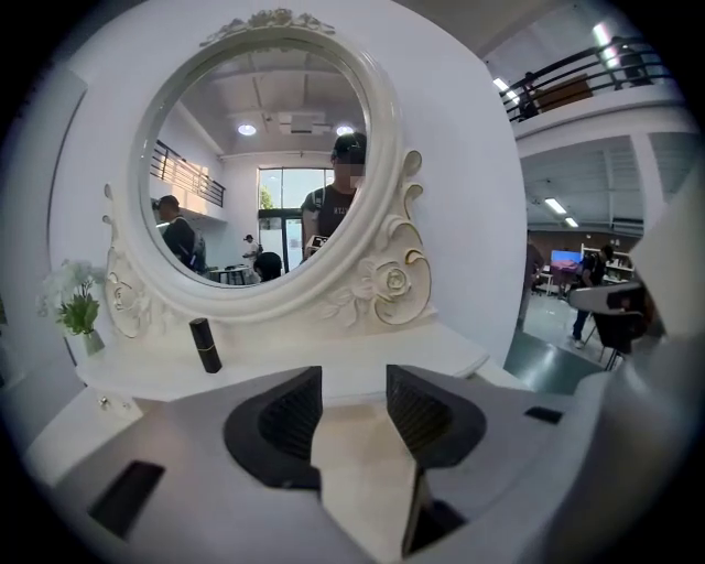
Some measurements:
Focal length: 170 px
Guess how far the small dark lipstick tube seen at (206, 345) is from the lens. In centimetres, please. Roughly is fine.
About 16 centimetres.
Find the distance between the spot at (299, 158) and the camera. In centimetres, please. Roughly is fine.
Roughly 428 centimetres.
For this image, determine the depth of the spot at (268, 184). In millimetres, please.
4146 millimetres from the camera.
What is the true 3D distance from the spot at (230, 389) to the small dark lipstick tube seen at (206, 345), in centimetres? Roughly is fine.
I get 16 centimetres.
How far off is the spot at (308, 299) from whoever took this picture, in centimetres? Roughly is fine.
The spot at (308, 299) sits about 24 centimetres away.
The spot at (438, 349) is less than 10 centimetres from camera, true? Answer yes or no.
No.
